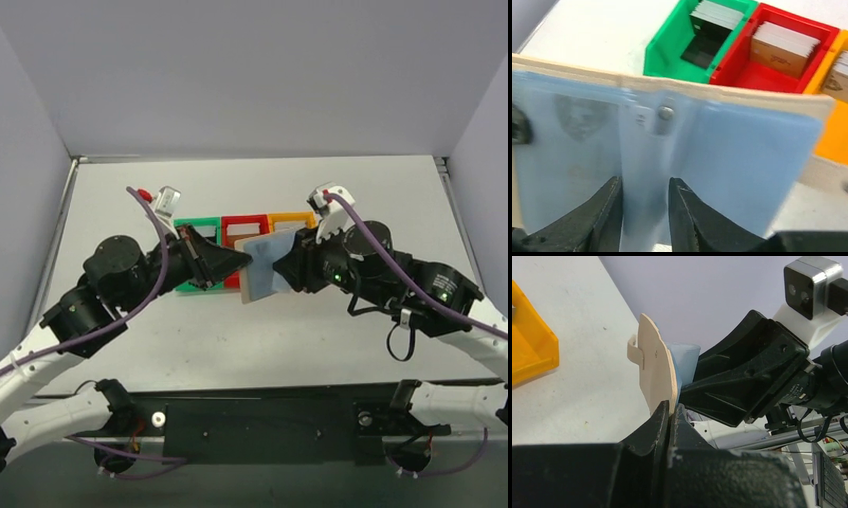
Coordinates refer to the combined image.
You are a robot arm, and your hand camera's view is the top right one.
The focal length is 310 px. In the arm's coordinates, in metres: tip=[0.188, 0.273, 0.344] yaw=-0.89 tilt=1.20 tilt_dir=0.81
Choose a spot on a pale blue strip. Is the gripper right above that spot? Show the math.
Pale blue strip: at (638, 224)
Going straight down, the gripper lands at: (645, 183)
Error right in the picture: about -0.005 m
Error up in the picture: about -0.019 m
Picture right, in the arm's axes = (cos(yaw), sin(yaw)) = (cos(-0.89), sin(-0.89)) = (0.629, -0.777)
Picture up, in the arm's axes = (-sin(yaw), cos(yaw)) = (0.777, 0.629)
Move = error right * picture right + error up * picture up = -0.005 * (0.629, -0.777) + (-0.019) * (0.777, 0.629) = (-0.018, -0.008) m
Target = tip + move = (0.188, 0.273) + (-0.018, -0.008) = (0.170, 0.265) m
Distance to move = sqrt((-0.018)^2 + (-0.008)^2) = 0.01970 m
Lined up (within 0.02 m)? 0.01970 < 0.02, so yes
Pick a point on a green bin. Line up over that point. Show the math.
Green bin: at (669, 46)
Going straight down, the gripper lands at: (645, 183)
Error right in the picture: about -0.062 m (measured in the arm's xy plane; from this camera angle, the point appears right of the landing spot)
Error up in the picture: about 0.295 m
Picture right, in the arm's axes = (cos(yaw), sin(yaw)) = (cos(-0.89), sin(-0.89)) = (0.629, -0.777)
Picture up, in the arm's axes = (-sin(yaw), cos(yaw)) = (0.777, 0.629)
Move = error right * picture right + error up * picture up = -0.062 * (0.629, -0.777) + 0.295 * (0.777, 0.629) = (0.190, 0.234) m
Target = tip + move = (0.188, 0.273) + (0.190, 0.234) = (0.378, 0.507) m
Distance to move = sqrt(0.190^2 + 0.234^2) = 0.301 m
Already lined up (within 0.02 m)? 0.301 >= 0.02, so no
